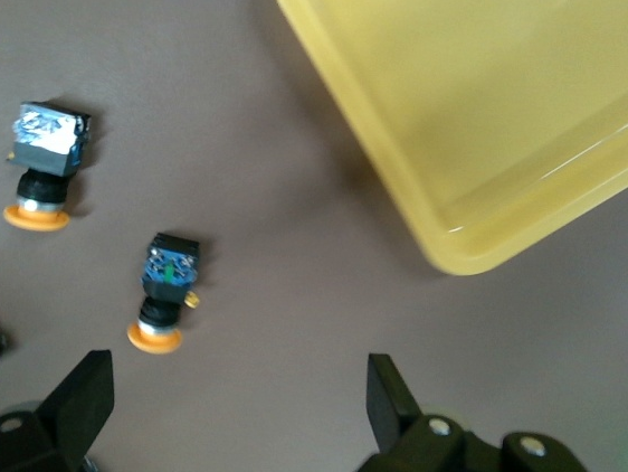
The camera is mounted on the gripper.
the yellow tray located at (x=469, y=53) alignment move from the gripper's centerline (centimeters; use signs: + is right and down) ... [+14.7, -14.8]
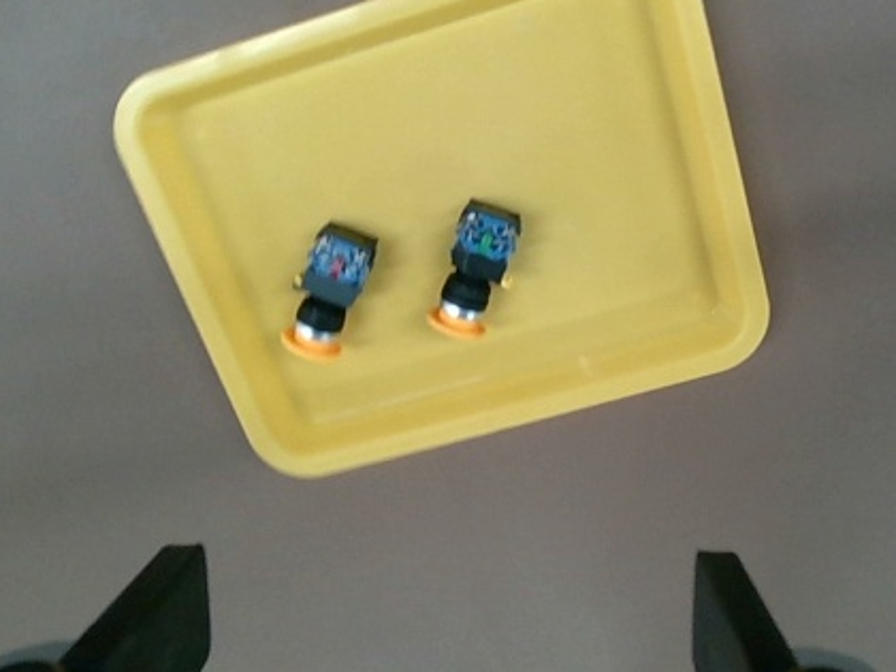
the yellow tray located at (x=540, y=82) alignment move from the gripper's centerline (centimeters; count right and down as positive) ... [+2.9, -13.0]
